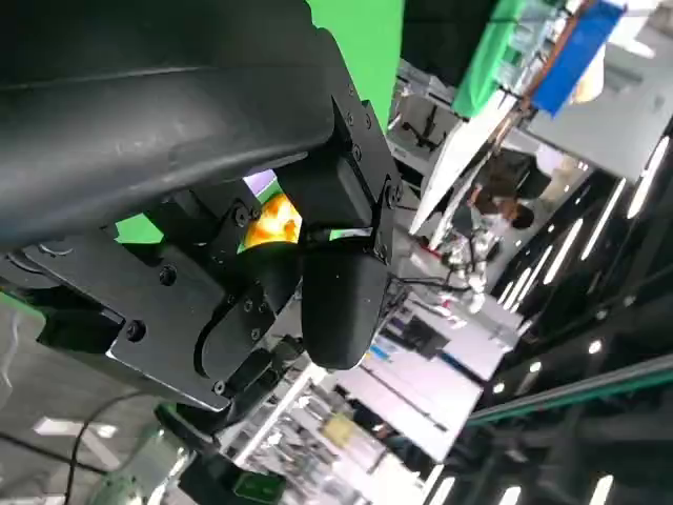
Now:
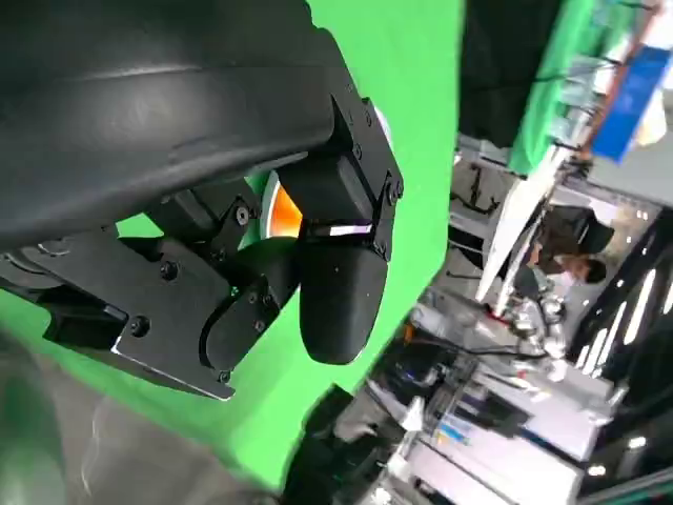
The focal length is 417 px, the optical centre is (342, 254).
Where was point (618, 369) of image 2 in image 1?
[534, 305]
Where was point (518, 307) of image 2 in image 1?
[453, 242]
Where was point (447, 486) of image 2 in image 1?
[366, 395]
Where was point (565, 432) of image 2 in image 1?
[475, 356]
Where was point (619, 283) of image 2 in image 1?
[550, 228]
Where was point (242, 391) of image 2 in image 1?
hidden
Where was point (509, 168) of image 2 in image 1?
[453, 109]
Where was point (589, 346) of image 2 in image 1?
[513, 283]
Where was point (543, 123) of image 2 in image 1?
[490, 67]
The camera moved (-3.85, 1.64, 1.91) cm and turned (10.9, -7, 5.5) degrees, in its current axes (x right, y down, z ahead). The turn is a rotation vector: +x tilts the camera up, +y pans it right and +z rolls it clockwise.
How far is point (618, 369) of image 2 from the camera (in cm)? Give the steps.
In image 1: (534, 305)
Lens distortion: small
Without the rotation = (534, 305) rotated by (-10.9, 7, -5.5) degrees = (618, 371)
Parallax in y = 371 - 369 = 2 px, too small to triangulate
Depth ≈ 414.9 cm
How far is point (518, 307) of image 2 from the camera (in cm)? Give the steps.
In image 1: (453, 242)
Lens distortion: small
Without the rotation = (453, 242) rotated by (-10.9, 7, -5.5) degrees = (513, 309)
Parallax in x = 513 - 518 = -5 px, too small to triangulate
Depth ≈ 299.3 cm
